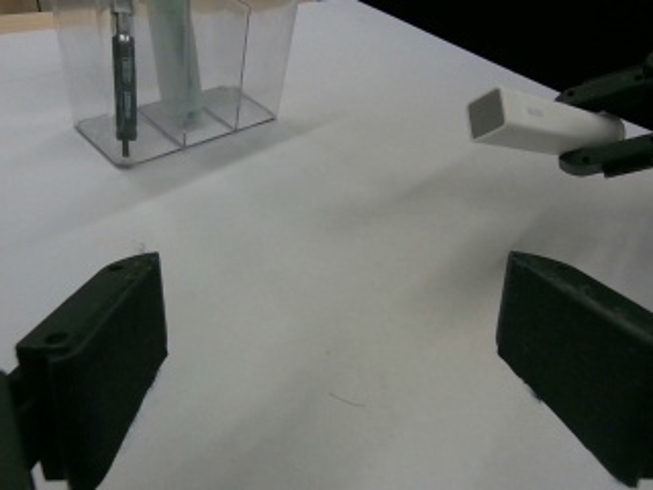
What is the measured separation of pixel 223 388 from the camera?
165 millimetres

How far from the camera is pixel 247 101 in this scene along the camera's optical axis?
0.942 ft

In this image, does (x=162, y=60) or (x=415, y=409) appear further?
(x=162, y=60)

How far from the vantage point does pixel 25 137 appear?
9.68 inches

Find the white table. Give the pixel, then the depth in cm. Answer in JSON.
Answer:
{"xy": [356, 235], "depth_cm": 24.9}

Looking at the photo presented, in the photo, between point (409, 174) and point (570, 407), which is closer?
point (570, 407)

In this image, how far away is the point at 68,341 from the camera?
6.1cm

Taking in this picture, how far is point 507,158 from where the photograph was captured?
360mm

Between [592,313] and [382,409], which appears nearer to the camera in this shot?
[592,313]

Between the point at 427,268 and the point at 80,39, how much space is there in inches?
8.44

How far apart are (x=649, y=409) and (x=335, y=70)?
0.400 metres

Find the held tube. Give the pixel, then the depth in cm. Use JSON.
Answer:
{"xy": [539, 121], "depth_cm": 20.2}

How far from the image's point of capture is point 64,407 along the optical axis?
0.199ft

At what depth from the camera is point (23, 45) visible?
0.324 m

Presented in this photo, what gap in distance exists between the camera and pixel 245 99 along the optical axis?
285 millimetres

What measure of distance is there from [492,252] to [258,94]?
0.585ft

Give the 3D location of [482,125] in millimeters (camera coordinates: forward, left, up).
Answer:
(201, -69, 53)

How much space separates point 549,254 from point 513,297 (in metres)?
0.206

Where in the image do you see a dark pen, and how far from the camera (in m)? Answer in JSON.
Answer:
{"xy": [121, 82], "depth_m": 0.211}

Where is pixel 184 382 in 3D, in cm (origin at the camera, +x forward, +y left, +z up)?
(16.3, 5.4, -5.2)
